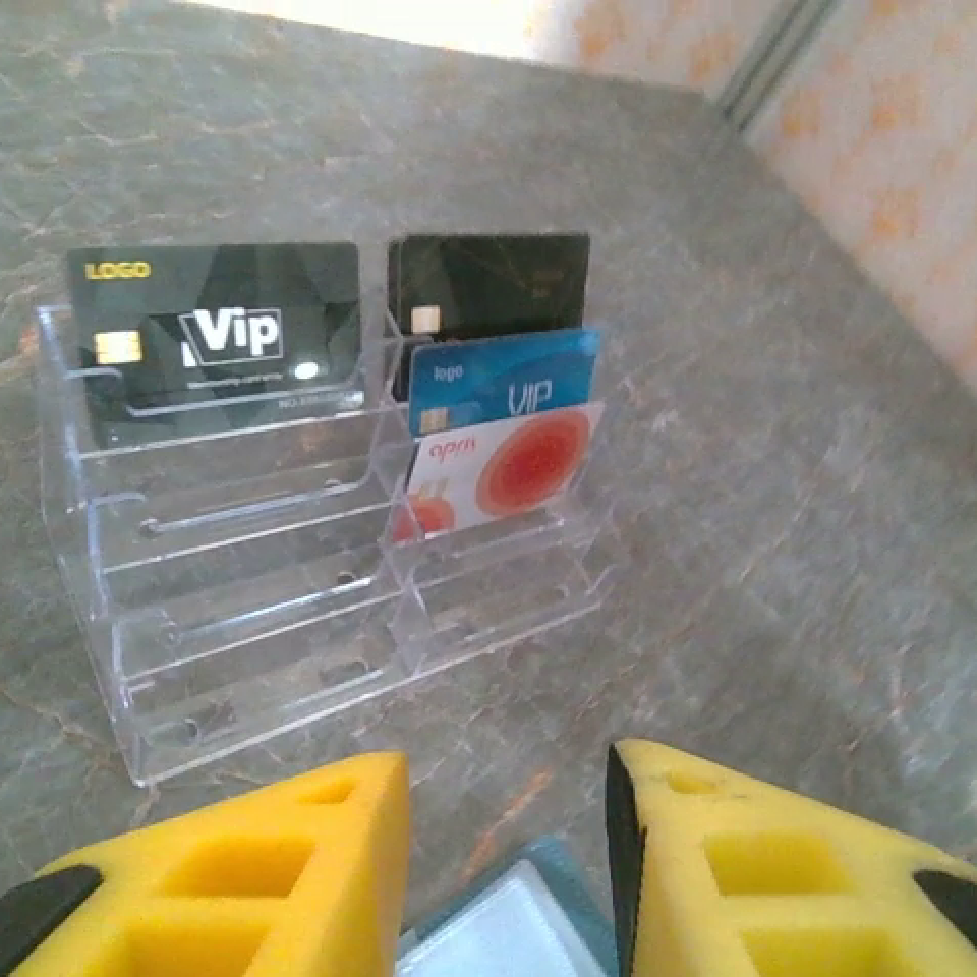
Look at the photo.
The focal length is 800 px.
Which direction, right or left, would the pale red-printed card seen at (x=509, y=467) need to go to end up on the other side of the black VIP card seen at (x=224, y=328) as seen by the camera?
left

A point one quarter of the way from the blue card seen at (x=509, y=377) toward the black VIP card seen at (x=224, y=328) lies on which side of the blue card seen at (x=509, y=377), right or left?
left

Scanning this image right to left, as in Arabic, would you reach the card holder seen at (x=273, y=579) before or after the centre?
after

